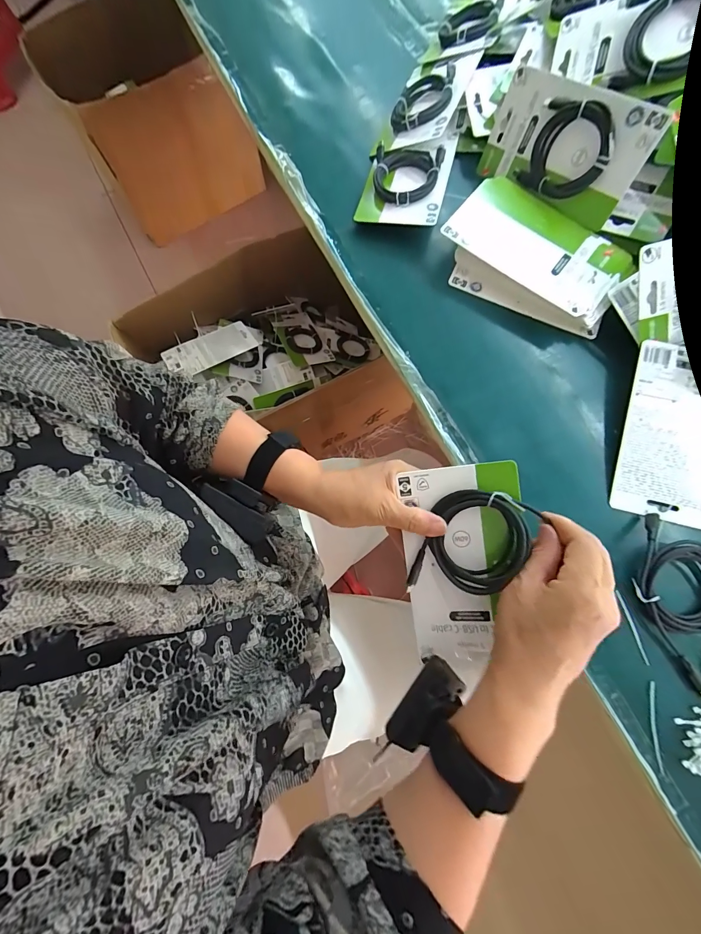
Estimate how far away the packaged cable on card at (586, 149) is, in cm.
40.3
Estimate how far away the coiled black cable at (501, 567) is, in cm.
29.7
